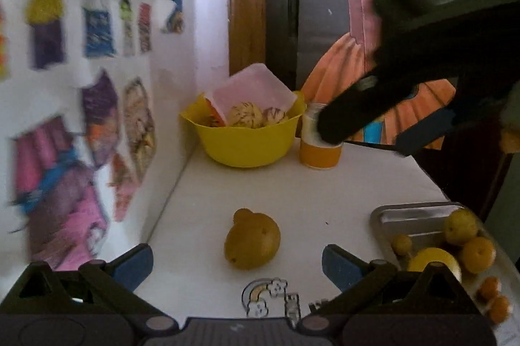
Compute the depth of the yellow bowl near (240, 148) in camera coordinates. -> 0.411 m.
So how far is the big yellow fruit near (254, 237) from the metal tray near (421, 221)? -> 0.268 m.
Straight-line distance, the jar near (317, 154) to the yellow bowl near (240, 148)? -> 0.143 m.
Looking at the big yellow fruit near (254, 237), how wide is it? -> 0.053 m.
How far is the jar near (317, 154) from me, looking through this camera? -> 0.450 m.
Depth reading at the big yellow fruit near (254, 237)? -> 0.253 m.
